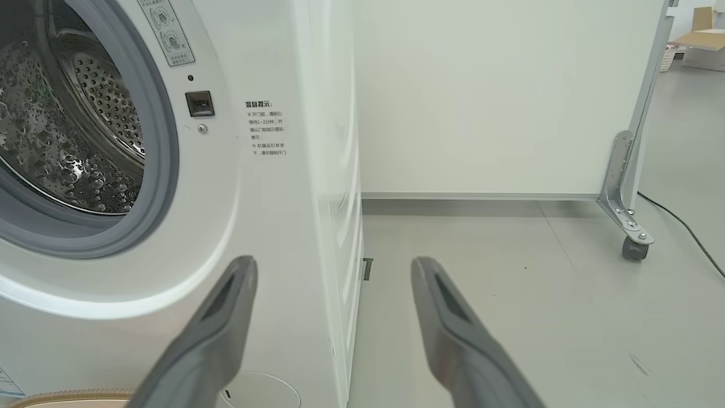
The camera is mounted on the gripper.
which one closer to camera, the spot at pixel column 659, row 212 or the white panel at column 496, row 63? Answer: white panel at column 496, row 63
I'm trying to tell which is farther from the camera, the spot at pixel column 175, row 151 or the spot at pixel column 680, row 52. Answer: spot at pixel column 680, row 52
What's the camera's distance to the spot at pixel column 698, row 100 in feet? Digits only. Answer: 6.4
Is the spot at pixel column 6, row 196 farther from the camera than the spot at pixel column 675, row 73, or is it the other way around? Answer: spot at pixel column 675, row 73
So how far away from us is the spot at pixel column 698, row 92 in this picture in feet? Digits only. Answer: 6.8
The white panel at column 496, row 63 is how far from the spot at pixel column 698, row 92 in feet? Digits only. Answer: 5.9
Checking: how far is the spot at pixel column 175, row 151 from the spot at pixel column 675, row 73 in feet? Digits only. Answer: 9.7
